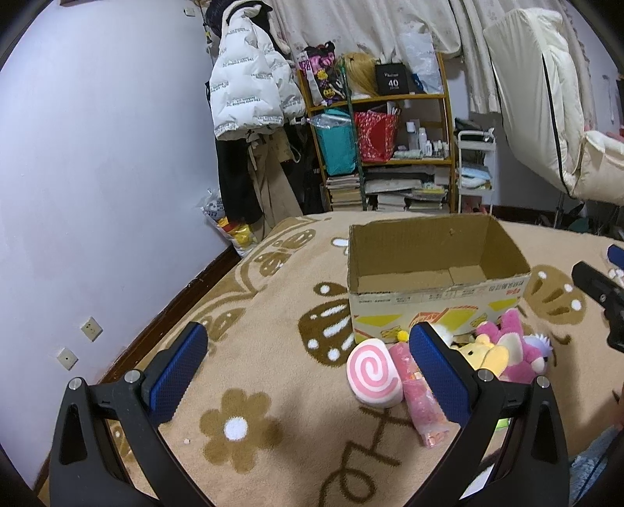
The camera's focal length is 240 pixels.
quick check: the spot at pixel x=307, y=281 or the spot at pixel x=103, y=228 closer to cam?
the spot at pixel x=307, y=281
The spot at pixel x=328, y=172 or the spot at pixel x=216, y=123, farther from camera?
the spot at pixel x=328, y=172
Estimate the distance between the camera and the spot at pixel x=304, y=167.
about 126.7cm
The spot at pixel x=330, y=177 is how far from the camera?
about 117.9cm
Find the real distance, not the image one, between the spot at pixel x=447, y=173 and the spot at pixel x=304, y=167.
about 76.3cm
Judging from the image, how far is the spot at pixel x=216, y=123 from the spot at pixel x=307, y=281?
about 74.6cm
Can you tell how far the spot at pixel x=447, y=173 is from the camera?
about 100.3cm
